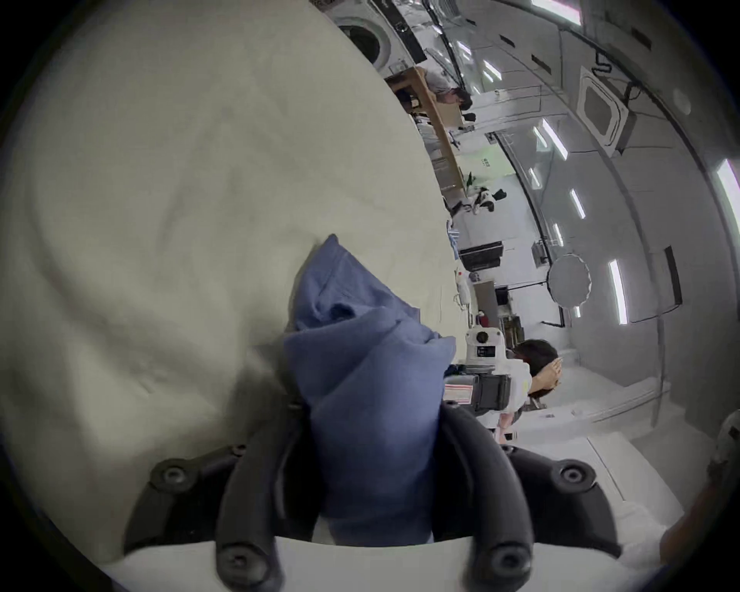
[INFO] distance camera to the spot at pixel <453, 232>: 0.9 m.
[INFO] depth at the spot at pixel <500, 141>: 7.2 m.
[INFO] the spot at pixel <533, 299> z distance from camera: 6.7 m.
